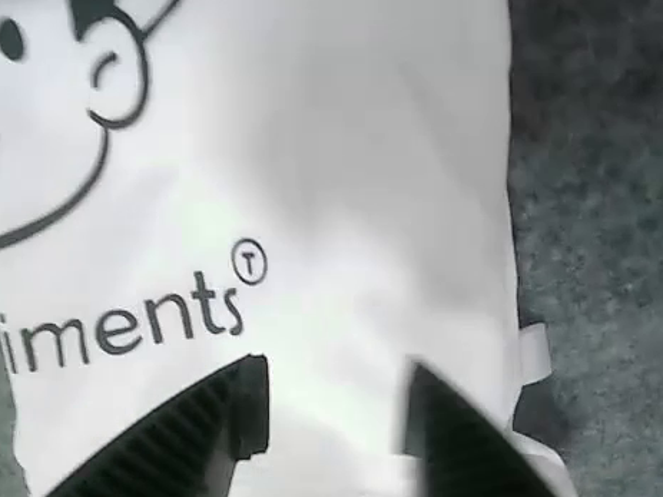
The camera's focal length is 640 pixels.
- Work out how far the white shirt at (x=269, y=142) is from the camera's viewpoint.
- 15.8 cm or so.
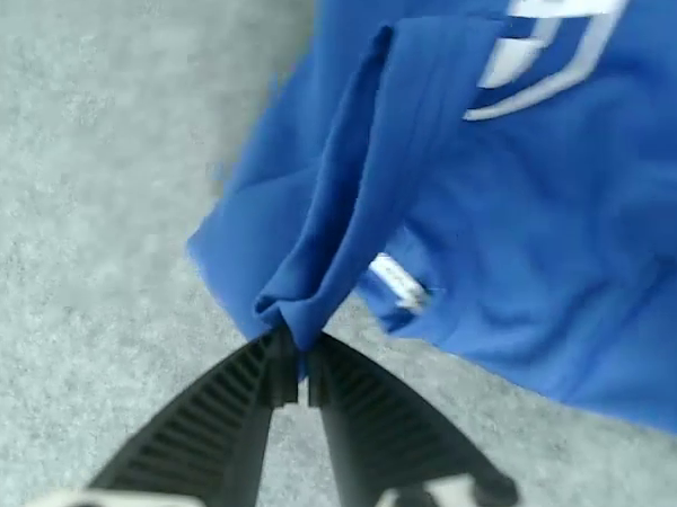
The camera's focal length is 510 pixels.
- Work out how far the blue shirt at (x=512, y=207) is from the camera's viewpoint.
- 20.9 cm or so.
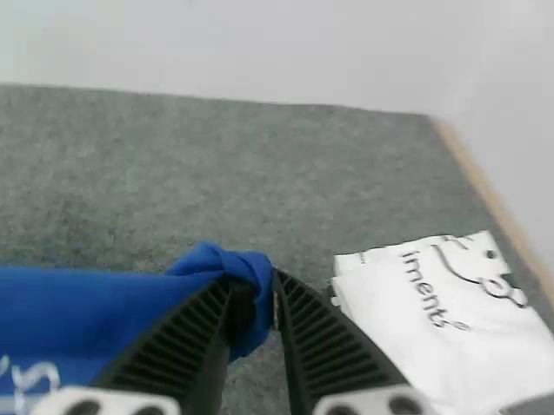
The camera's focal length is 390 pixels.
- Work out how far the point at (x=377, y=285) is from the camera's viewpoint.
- 32.6 cm or so.
